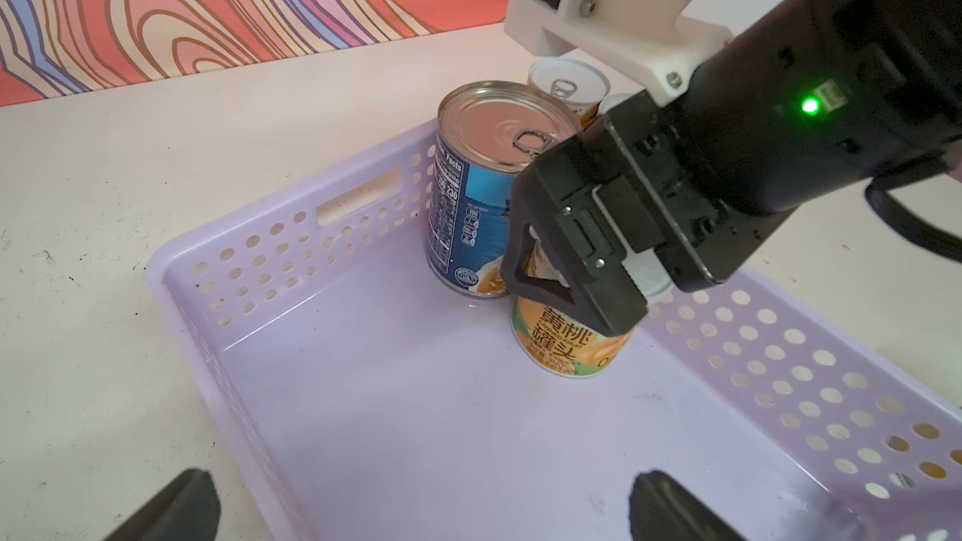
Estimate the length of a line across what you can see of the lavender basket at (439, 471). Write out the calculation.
Physical span ≈ 31.6 cm
Edges: (197, 383), (921, 385)
Apparent span = √((921 - 197)² + (385 - 383)²) = 724 px
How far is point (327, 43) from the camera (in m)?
0.557
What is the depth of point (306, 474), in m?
0.234
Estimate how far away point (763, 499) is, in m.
0.240
